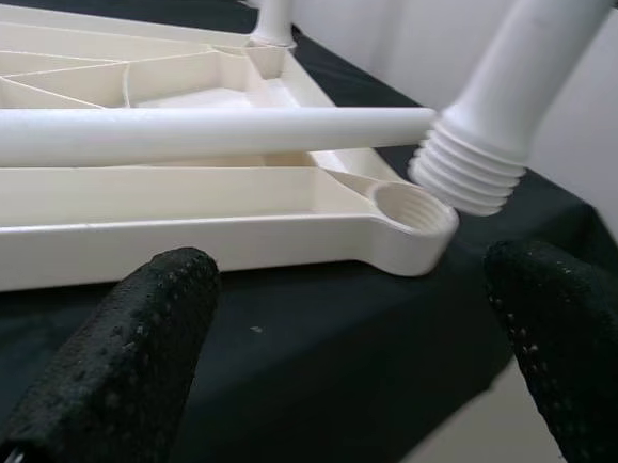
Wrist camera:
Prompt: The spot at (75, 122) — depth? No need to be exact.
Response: I'd say 18 centimetres.

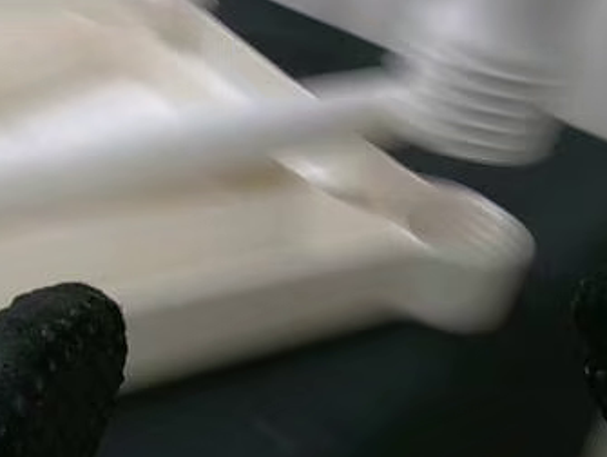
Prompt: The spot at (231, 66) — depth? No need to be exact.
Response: I'd say 39 centimetres.

